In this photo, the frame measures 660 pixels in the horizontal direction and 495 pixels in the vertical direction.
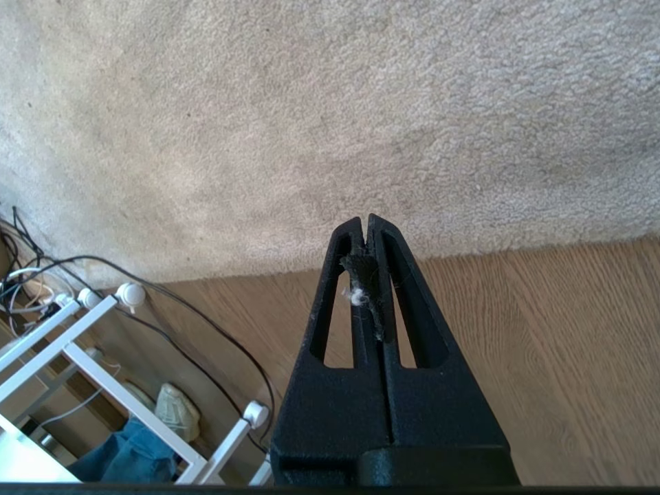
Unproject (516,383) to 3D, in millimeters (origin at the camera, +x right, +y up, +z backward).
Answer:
(195, -143, -460)

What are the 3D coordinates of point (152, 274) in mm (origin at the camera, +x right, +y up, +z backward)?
(-313, -49, -775)

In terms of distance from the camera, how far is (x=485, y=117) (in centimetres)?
29.8

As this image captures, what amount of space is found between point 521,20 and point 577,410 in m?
0.371

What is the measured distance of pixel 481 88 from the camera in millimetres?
287

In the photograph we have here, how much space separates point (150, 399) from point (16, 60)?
1.107 meters

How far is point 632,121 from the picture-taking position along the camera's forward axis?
0.255 meters

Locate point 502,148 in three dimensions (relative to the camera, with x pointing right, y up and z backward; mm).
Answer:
(118, 68, -304)

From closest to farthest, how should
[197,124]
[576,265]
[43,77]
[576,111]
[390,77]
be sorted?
[576,111], [390,77], [576,265], [197,124], [43,77]

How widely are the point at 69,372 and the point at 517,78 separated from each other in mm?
1491

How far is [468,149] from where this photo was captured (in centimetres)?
31.8

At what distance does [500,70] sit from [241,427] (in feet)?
2.608

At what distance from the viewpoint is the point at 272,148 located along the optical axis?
1.391ft

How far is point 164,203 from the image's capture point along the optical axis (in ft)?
1.970

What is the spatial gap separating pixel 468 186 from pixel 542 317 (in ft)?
0.473

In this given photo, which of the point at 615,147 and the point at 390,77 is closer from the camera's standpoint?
the point at 615,147

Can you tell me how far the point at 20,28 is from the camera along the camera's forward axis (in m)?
0.514

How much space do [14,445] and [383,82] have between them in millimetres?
1284

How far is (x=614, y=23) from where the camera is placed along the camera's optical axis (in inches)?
9.12

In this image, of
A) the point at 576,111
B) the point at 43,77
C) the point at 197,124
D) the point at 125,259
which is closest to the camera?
the point at 576,111

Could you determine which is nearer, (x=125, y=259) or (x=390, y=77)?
(x=390, y=77)

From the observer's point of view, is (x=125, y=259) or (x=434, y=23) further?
(x=125, y=259)

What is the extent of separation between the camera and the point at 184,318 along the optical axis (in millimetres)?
839
